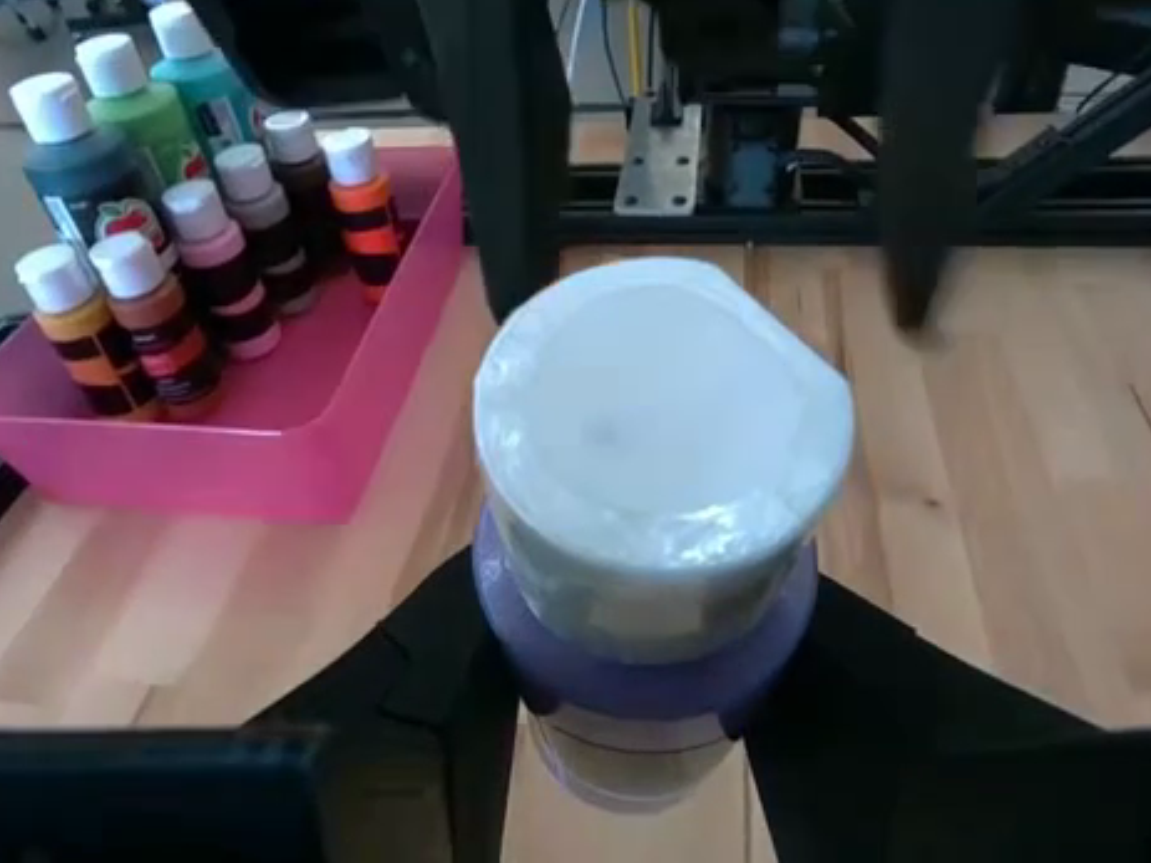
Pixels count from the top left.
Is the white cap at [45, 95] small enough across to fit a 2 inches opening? yep
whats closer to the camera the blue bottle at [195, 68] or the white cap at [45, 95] The white cap is nearer the lens.
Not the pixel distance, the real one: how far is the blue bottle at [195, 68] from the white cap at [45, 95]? That's roughly 9.6 centimeters.
